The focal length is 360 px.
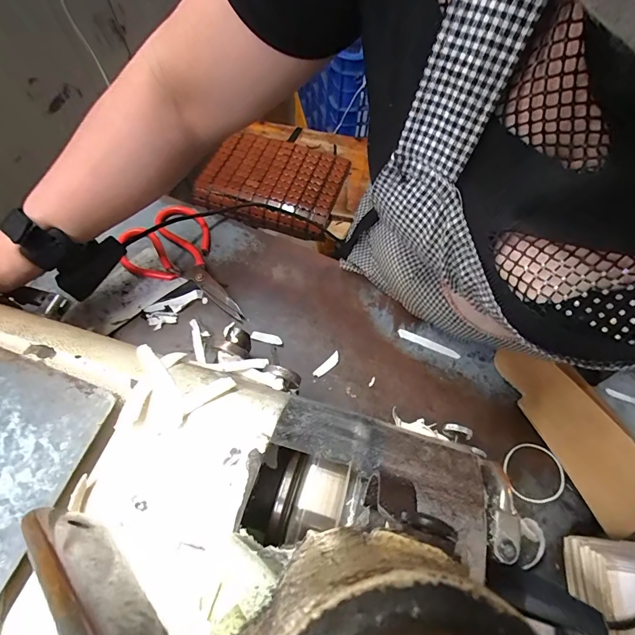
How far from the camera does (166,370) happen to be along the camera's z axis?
0.243m

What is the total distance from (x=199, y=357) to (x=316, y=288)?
0.495 feet

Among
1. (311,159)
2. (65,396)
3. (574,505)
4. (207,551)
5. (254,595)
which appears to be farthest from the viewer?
(311,159)

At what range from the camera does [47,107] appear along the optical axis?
55.4cm

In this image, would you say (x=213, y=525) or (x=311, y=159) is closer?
(x=213, y=525)

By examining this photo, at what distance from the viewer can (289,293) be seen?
42.6cm

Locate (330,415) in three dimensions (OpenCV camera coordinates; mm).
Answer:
(9, 64, 240)

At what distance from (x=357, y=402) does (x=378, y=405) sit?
20 millimetres

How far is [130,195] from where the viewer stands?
317 mm

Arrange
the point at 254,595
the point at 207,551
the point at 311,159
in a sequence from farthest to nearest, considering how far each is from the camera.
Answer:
the point at 311,159 > the point at 207,551 > the point at 254,595

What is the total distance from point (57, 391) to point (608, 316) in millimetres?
301

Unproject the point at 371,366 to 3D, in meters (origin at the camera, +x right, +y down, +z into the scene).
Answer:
(0.057, 0.052, 0.387)

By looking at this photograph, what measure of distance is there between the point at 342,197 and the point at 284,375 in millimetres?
509

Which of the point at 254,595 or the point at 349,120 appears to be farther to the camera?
the point at 349,120

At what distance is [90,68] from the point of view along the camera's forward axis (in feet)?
2.380

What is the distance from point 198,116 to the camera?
290 millimetres

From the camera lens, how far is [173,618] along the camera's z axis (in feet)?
0.579

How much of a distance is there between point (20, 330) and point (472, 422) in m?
0.388

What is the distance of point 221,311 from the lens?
409mm

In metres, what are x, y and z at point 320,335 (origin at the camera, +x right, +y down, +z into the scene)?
(0.003, 0.020, 0.403)

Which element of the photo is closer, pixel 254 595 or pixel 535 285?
pixel 254 595

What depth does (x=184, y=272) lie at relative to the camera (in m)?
0.422

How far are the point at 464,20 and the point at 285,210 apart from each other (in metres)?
0.562
